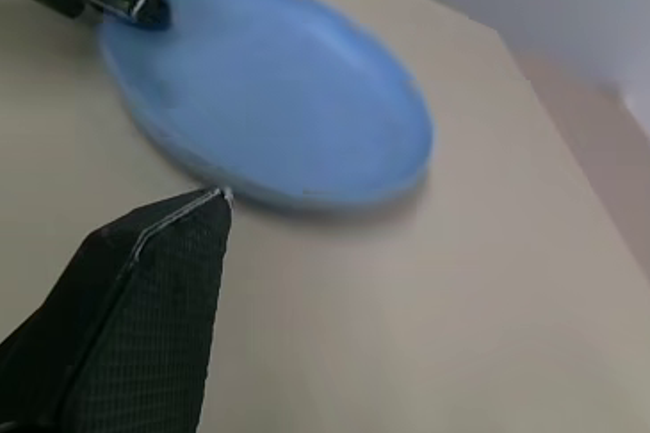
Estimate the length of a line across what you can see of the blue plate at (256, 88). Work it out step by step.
Actual size ≈ 19.9 cm
Edges: (101, 26), (429, 157)
Size in the image = √((429 − 101)² + (157 − 26)²) = 353 px
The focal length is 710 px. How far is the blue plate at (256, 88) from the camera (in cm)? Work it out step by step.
Depth = focal length × actual size / size in the image = 710 × 19.9 / 353 = 40.0 cm
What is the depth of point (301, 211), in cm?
37.1
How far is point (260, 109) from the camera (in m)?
0.41
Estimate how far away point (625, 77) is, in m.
0.81
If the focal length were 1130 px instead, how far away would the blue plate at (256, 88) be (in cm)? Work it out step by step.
Depth = focal length × actual size / size in the image = 1130 × 19.9 / 353 = 63.7 cm
